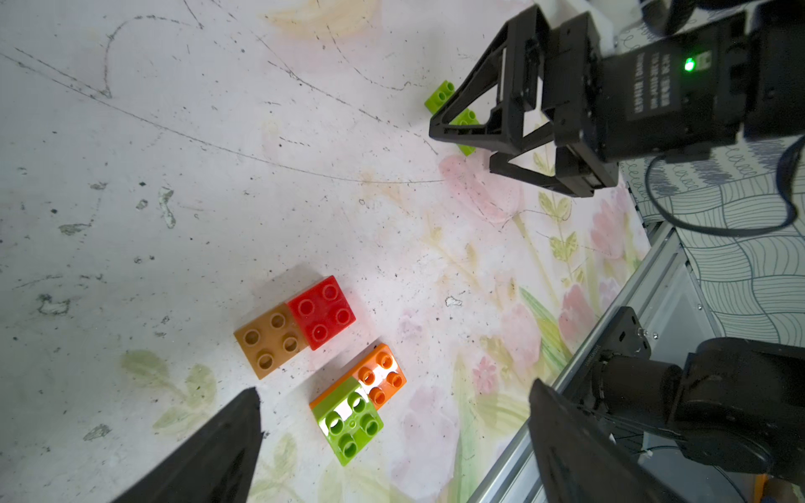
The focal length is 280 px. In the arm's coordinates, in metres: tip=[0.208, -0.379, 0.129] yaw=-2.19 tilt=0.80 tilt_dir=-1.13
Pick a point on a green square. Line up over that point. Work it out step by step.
Green square: pixel (348, 420)
Going straight down, the gripper lands at: (322, 354)
Offset right in the picture: about 0.012 m
Offset up in the picture: about -0.033 m
Picture right, in the arm's axes = (cos(yaw), sin(yaw)) = (cos(-2.19), sin(-2.19)) = (-0.580, -0.814)
Picture up, in the arm's axes = (-sin(yaw), cos(yaw)) = (0.814, -0.580)
Move = offset right * picture right + offset up * picture up = 0.012 * (-0.580, -0.814) + (-0.033) * (0.814, -0.580) = (-0.034, 0.009) m
Target = tip + move = (0.208, -0.379) + (-0.034, 0.009) = (0.174, -0.370) m
Length of the move = sqrt((-0.034)^2 + 0.009^2) = 0.035 m
Lined up before moving (within 0.02 m)? 0.035 >= 0.02, so no
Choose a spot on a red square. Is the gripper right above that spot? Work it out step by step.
Red square: pixel (322, 311)
Going straight down, the gripper lands at: (322, 354)
Offset right in the picture: about -0.008 m
Offset up in the picture: about 0.028 m
Picture right, in the arm's axes = (cos(yaw), sin(yaw)) = (cos(-2.19), sin(-2.19)) = (-0.580, -0.814)
Picture up, in the arm's axes = (-sin(yaw), cos(yaw)) = (0.814, -0.580)
Move = offset right * picture right + offset up * picture up = -0.008 * (-0.580, -0.814) + 0.028 * (0.814, -0.580) = (0.027, -0.010) m
Target = tip + move = (0.208, -0.379) + (0.027, -0.010) = (0.235, -0.389) m
Length of the move = sqrt(0.027^2 + (-0.010)^2) = 0.029 m
Lined up (within 0.02 m)? 0.029 >= 0.02, so no
